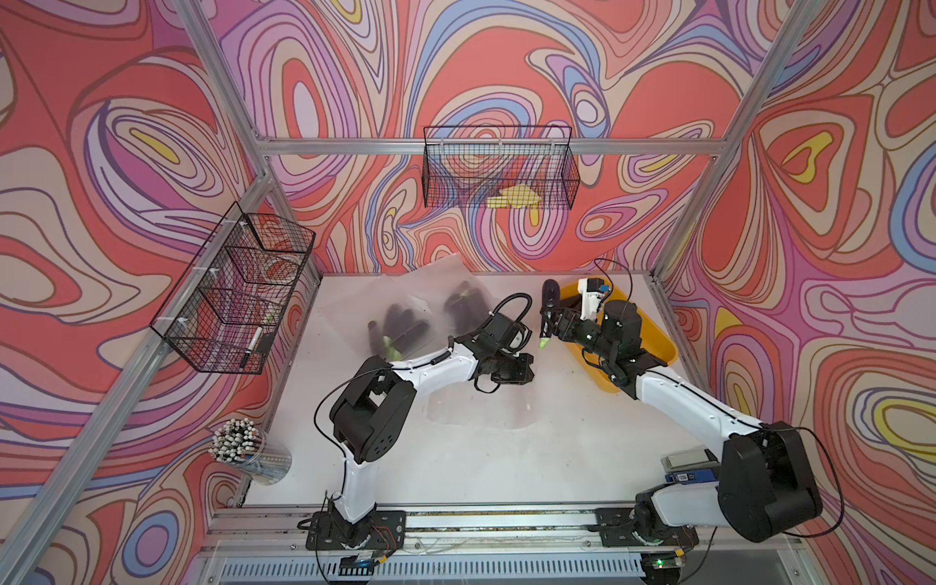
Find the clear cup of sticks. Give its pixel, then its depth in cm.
(241, 443), 69.3 cm
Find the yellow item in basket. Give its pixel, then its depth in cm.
(516, 196), 92.7 cm
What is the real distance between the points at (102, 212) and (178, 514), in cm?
55.2
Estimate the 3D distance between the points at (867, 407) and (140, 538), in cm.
124.4
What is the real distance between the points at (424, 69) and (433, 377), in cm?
69.6
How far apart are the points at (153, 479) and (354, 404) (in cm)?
43.1
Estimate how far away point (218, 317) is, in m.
0.74
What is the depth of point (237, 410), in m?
0.86
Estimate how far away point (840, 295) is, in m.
0.64
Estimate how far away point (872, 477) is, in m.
0.59
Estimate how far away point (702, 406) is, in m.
0.51
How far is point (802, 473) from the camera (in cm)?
43.3
